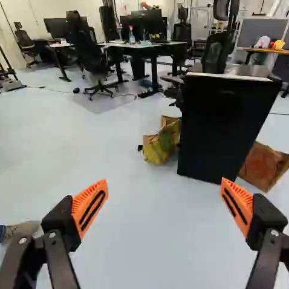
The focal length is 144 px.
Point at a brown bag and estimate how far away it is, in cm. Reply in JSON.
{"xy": [265, 165], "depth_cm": 109.4}
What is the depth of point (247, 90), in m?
0.701
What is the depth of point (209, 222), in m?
0.948
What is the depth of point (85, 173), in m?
1.266
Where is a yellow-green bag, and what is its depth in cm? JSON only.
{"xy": [161, 145], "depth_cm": 132.2}
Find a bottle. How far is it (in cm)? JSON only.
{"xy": [131, 36], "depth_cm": 206.0}
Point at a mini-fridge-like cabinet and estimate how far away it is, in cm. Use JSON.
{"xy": [225, 126], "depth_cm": 85.0}
